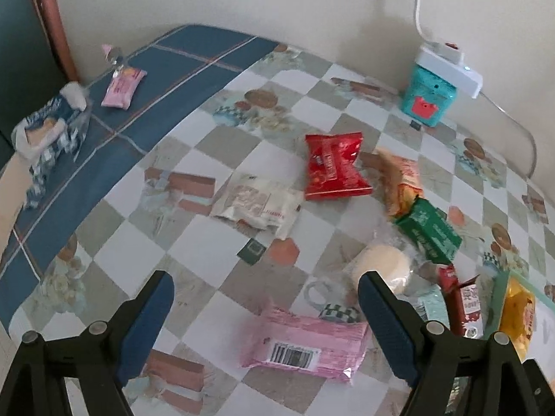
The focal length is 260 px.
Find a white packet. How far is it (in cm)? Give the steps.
Location: (259, 202)
Opposite edges: (224, 192), (297, 217)
Apparent size = sqrt((297 - 224)^2 + (217 - 192)^2) = 77 px
Real size ≈ 8.4 cm
Depth = focal length * real size / apparent size = 260 * 8.4 / 77 = 28.4 cm
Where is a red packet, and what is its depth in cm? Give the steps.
Location: (333, 175)
Opposite edges: (335, 135), (339, 197)
Apparent size = sqrt((339 - 335)^2 + (197 - 135)^2) = 62 px
Real size ≈ 7.0 cm
Depth = focal length * real size / apparent size = 260 * 7.0 / 62 = 29.4 cm
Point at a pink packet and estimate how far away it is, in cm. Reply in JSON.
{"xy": [316, 346], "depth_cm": 18.3}
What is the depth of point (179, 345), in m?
0.210
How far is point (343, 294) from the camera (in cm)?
24.1
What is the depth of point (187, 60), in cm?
43.9
